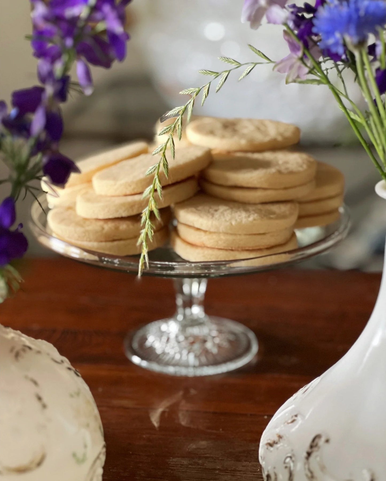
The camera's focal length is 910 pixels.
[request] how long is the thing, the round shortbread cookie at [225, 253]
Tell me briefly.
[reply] Somewhere around 8.0 centimetres.
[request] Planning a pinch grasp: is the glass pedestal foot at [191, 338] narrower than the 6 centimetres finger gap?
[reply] no
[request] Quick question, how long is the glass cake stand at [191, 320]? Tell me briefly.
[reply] Around 21.6 centimetres, longest side.
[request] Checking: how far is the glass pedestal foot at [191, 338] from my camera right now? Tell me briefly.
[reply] Maybe 68.1 centimetres.
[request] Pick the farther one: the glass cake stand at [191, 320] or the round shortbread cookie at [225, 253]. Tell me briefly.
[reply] The glass cake stand lies farther out.
